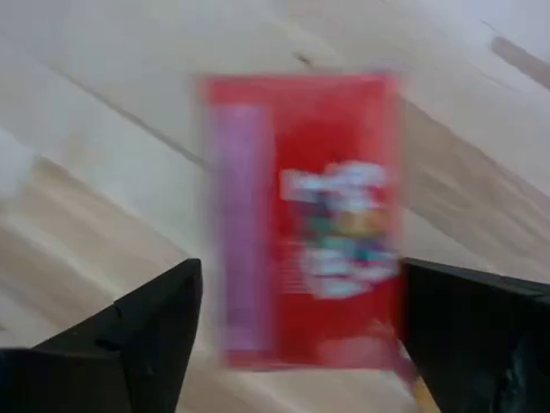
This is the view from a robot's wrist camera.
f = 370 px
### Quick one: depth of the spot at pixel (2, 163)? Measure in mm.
Roughly 201 mm

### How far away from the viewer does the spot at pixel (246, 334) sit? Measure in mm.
Roughly 83 mm

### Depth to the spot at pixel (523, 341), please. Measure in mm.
Roughly 59 mm

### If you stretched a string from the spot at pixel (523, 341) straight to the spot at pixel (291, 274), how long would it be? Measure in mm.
Roughly 42 mm

